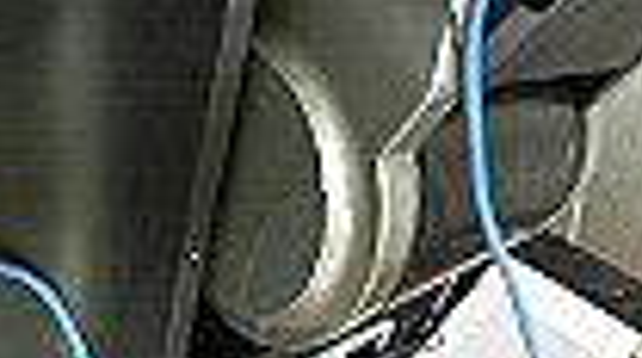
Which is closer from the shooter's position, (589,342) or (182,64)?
(182,64)

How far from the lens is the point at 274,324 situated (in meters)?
0.189

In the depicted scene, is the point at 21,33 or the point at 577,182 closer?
the point at 21,33

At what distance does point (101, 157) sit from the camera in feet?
0.597

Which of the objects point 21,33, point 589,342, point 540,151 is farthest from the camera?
point 589,342

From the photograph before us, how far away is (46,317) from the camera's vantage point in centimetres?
19.3

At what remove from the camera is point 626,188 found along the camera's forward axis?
1421mm

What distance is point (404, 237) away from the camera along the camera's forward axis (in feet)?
0.550

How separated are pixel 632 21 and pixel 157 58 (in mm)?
152

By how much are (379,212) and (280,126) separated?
0.039 m

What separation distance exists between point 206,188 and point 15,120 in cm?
6.4

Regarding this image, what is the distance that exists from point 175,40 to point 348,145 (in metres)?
0.061

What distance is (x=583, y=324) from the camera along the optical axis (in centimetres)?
82.5

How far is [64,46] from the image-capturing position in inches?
6.48

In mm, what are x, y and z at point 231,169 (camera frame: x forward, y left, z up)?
(186, 31, 3)

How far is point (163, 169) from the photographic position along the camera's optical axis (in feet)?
0.591

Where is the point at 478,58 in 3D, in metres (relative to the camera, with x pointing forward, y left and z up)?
(0.142, -0.038, 0.030)

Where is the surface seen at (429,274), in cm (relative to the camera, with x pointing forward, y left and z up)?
(19.2, -3.6, -3.2)

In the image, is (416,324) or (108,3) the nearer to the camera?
(108,3)

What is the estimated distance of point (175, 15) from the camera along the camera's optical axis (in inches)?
6.36

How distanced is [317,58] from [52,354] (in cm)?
14.9

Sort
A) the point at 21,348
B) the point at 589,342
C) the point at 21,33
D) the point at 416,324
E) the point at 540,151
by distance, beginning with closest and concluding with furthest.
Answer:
1. the point at 21,33
2. the point at 21,348
3. the point at 540,151
4. the point at 416,324
5. the point at 589,342

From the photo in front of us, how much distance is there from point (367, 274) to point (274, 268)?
0.108ft
